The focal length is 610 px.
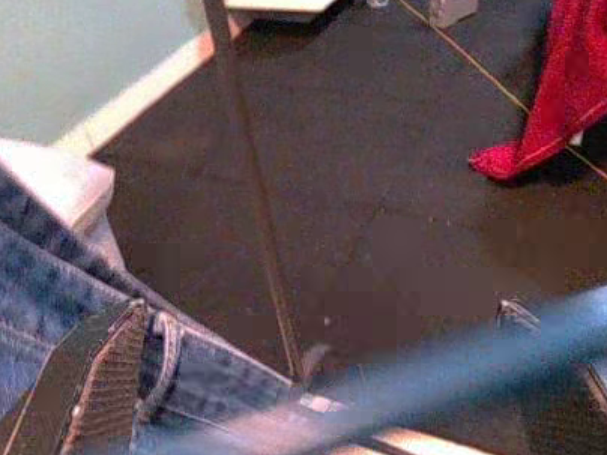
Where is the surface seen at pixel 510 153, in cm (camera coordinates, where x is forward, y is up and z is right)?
(128.9, 15.1, 42.3)

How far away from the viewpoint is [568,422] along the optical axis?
0.289ft

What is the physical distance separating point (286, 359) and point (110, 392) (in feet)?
2.958

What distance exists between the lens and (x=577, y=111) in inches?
43.47

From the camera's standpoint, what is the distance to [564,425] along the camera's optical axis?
0.089 m

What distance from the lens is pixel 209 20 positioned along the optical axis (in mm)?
466

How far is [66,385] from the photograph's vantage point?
0.085m

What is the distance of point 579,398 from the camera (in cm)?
8.6

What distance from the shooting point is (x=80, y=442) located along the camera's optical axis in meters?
0.079

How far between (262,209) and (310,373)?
292 mm

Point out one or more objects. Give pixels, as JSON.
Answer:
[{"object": "blurred blue hanger", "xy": [425, 373]}]

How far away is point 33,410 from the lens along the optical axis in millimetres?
85

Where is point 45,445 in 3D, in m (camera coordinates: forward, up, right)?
(0.079, -0.029, -0.034)
